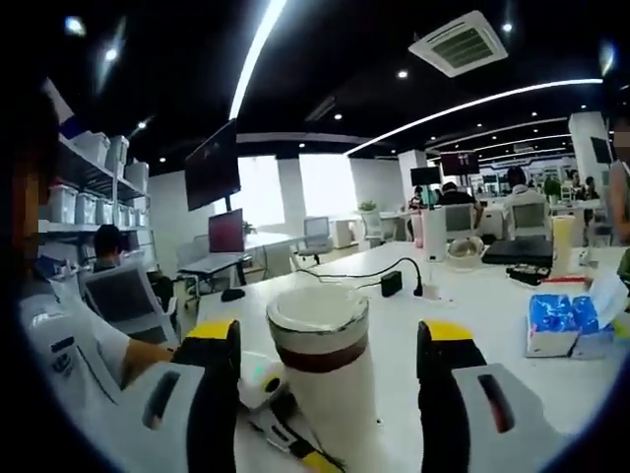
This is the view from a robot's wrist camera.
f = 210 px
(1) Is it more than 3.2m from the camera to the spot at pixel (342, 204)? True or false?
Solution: true
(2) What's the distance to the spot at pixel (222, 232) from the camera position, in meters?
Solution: about 1.1m
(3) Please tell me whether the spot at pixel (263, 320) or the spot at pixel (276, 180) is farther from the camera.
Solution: the spot at pixel (276, 180)
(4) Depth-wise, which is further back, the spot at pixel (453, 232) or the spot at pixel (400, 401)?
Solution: the spot at pixel (453, 232)
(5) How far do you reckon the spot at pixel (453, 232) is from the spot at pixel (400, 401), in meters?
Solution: about 2.1m
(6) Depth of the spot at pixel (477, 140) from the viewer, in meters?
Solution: about 4.7m
